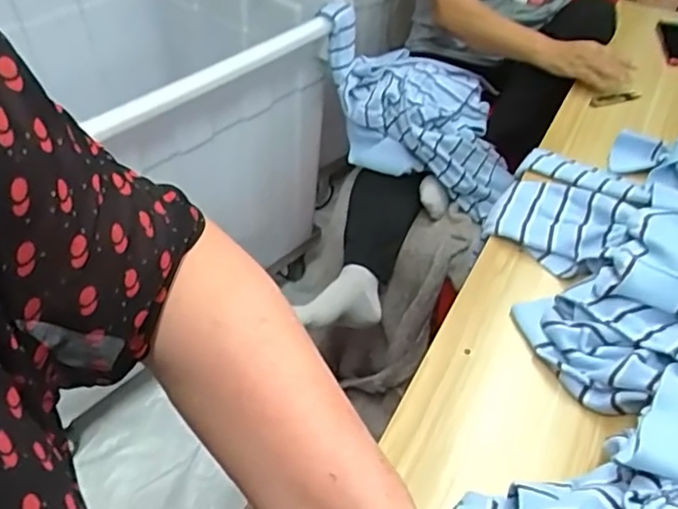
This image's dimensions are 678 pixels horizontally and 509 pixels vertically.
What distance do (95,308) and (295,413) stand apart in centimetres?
9.1

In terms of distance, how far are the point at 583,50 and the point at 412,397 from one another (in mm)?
689

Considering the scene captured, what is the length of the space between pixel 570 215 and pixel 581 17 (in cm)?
42.8

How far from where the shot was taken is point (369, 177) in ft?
3.879

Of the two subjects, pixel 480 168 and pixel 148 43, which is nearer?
pixel 480 168

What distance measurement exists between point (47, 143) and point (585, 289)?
1.919 ft

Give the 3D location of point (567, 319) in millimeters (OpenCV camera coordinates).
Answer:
(250, 71, 668)

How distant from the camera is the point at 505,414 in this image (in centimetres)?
64.7

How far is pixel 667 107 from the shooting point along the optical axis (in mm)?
1017

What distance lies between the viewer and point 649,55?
1.042 meters

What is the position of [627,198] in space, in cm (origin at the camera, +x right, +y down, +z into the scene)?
(37.7, -7.3, 79.3)

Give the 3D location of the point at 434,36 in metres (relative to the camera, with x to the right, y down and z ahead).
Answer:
(0.208, -0.473, 1.339)

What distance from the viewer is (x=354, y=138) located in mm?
1178

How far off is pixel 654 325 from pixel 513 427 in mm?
180

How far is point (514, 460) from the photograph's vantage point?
24.60 inches

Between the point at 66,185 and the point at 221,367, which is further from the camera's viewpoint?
the point at 221,367

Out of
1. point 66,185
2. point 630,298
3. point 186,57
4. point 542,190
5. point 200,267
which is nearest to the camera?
point 66,185

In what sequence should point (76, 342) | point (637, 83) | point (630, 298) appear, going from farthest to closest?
point (637, 83) → point (630, 298) → point (76, 342)

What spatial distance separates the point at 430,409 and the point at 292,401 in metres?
0.430

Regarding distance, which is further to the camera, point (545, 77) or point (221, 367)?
point (545, 77)

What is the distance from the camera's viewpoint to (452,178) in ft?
3.691

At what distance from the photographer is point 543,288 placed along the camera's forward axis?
71.9 centimetres

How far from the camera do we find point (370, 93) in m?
1.144
